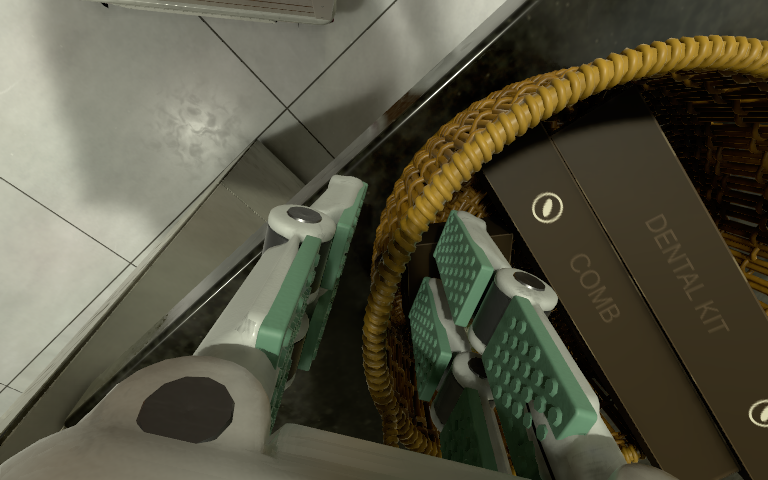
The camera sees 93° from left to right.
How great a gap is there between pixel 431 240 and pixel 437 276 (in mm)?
18

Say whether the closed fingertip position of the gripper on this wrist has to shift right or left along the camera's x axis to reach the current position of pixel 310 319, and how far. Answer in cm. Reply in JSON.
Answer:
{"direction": "left", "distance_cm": 2.5}

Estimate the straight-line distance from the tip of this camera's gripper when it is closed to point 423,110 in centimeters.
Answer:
8.0

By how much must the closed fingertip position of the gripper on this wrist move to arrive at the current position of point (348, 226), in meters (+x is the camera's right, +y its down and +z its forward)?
(-0.011, -0.016, -0.036)

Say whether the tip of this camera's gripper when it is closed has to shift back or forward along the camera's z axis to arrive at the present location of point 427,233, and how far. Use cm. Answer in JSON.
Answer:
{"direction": "forward", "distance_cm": 4.3}

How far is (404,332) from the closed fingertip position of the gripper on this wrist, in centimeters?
8.9

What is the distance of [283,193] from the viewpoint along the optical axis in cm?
79.7

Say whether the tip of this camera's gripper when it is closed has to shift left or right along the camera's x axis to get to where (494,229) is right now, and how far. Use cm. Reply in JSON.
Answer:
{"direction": "right", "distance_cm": 5.0}

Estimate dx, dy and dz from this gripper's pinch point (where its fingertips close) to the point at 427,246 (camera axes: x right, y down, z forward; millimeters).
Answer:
(18, -10, 35)

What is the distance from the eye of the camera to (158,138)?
2.889 ft

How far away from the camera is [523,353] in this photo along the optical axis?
0.242 ft

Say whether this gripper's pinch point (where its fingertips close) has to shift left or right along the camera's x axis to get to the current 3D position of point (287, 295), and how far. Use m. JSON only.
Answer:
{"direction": "left", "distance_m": 0.017}

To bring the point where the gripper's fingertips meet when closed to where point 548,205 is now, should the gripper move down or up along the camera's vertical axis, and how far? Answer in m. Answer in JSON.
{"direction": "up", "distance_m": 0.027}

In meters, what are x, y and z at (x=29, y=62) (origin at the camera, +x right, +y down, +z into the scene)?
(-0.758, -0.380, 0.779)

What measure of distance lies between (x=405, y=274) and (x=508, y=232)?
5.2 centimetres

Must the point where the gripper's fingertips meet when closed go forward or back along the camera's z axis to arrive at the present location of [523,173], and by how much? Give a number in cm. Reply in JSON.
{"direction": "forward", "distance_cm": 2.4}

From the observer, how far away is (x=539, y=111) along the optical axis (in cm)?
9.9

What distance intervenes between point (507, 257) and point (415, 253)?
45mm

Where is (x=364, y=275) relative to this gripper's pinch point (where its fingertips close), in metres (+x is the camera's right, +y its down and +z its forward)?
(-0.012, 0.007, 0.068)

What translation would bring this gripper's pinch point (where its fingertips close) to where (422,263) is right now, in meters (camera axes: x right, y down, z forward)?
(0.016, -0.002, 0.038)
